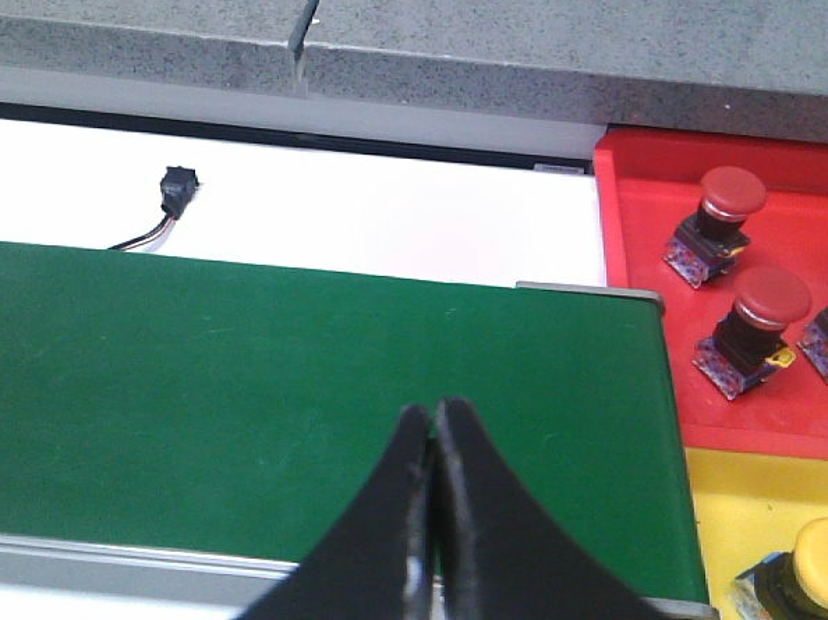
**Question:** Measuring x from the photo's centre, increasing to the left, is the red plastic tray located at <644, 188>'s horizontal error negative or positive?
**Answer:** Negative

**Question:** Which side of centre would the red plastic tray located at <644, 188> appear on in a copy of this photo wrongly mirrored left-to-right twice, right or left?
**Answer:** Right

